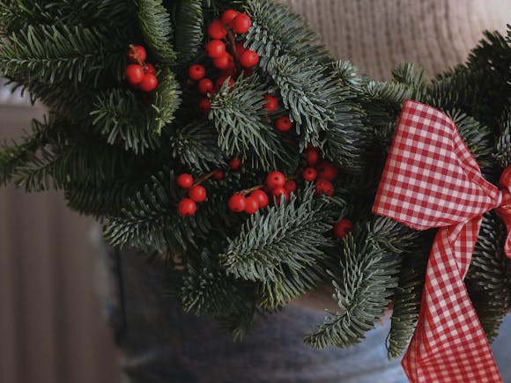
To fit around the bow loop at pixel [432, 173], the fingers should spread 65 mm.
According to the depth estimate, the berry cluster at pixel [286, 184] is 833 mm from the camera.
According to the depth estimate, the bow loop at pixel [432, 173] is 802 mm from the camera.
